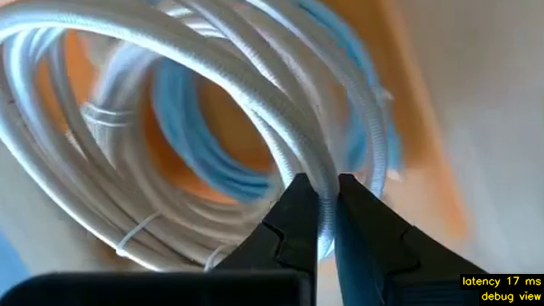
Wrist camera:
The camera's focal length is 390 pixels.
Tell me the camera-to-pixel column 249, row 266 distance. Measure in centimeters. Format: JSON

{"estimate_cm": 6.1}

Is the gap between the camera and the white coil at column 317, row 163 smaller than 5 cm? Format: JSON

{"estimate": false}

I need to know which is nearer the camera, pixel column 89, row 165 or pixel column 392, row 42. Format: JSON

{"estimate": "pixel column 89, row 165"}

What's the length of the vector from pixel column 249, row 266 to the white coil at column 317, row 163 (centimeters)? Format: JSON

{"estimate_cm": 3.8}

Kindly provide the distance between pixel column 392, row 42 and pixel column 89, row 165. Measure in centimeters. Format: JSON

{"estimate_cm": 16.1}

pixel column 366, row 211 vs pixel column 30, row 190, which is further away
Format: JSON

{"estimate": "pixel column 30, row 190"}

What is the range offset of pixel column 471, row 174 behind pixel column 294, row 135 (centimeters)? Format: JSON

{"estimate_cm": 13.5}

